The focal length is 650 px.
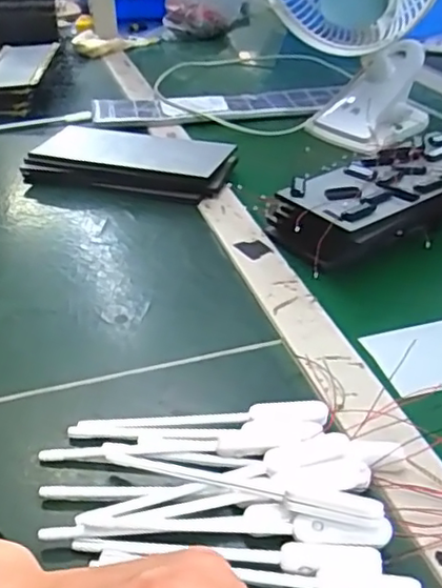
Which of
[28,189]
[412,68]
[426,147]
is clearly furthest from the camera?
[412,68]

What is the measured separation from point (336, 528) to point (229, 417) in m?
0.09

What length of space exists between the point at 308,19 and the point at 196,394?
483 millimetres

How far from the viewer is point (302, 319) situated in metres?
0.47

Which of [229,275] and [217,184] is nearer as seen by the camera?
[229,275]

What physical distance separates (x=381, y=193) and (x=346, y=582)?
1.010 feet

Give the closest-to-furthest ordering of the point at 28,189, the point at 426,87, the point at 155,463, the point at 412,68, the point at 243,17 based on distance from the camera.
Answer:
the point at 155,463
the point at 28,189
the point at 412,68
the point at 426,87
the point at 243,17

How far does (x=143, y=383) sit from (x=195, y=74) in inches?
27.50

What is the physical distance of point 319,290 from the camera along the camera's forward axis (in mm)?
493

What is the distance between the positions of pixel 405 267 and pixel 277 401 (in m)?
0.20

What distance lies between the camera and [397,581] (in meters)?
0.29

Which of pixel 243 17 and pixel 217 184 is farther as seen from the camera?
pixel 243 17

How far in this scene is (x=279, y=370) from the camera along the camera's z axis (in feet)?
1.40

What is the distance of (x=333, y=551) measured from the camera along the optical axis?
0.30m

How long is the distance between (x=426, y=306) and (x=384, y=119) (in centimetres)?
31.3

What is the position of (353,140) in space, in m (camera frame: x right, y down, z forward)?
(0.142, -0.167, 0.712)

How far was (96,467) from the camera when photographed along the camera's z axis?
35.8cm

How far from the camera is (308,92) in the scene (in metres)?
0.83

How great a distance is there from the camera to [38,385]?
415mm

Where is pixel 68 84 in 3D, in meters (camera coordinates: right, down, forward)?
(-0.208, -0.286, 0.869)

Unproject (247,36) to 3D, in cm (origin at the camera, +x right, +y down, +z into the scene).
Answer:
(5.1, -50.2, 126.2)

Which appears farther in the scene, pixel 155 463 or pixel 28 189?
pixel 28 189

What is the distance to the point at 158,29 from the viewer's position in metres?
1.13
